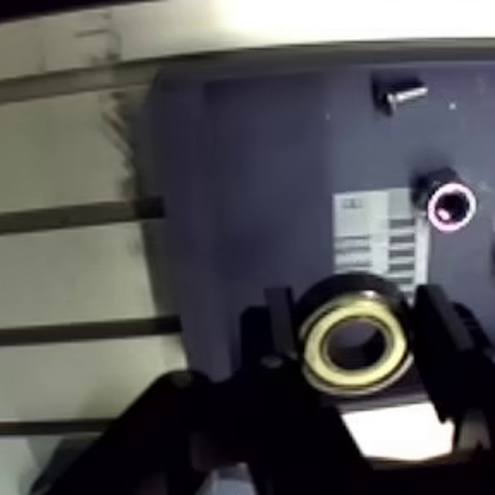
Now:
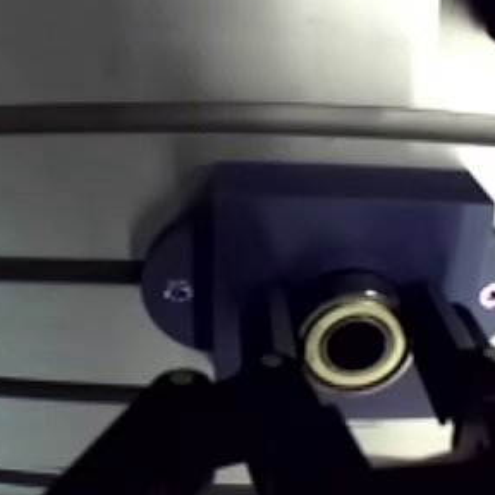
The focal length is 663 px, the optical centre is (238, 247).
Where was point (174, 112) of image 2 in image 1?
[24, 421]
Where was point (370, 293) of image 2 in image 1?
moved
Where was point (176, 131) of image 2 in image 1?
[25, 435]
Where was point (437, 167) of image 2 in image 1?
hidden
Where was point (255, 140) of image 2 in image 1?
[72, 438]
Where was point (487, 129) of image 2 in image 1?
hidden
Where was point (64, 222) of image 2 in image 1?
out of view
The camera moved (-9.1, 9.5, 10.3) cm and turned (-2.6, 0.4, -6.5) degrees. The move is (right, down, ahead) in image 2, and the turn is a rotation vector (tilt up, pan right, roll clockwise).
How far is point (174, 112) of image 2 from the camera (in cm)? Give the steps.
Same point in image 1: (24, 421)
Lens distortion: too large to triangulate
Estimated depth ≈ 18.6 cm
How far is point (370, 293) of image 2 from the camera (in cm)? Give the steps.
Same point in image 1: it moved, so can't triangulate
Estimated depth ≈ 16.9 cm
